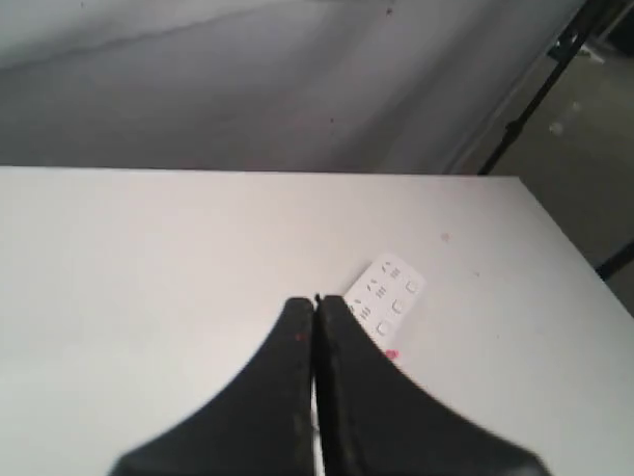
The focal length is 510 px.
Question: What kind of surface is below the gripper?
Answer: It is a plain white, flat tabletop.

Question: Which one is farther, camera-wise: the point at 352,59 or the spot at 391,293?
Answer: The point at 352,59

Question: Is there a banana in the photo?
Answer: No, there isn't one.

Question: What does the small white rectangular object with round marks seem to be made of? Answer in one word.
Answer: Plastic

